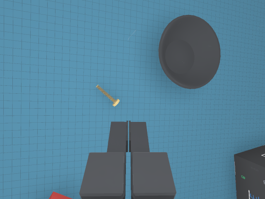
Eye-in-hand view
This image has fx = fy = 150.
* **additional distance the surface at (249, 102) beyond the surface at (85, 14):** 3.8 inches
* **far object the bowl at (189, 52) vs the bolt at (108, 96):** the bowl
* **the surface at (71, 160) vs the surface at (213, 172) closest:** the surface at (71, 160)
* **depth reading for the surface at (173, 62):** 9.7 inches
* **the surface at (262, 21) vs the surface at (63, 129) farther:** the surface at (262, 21)
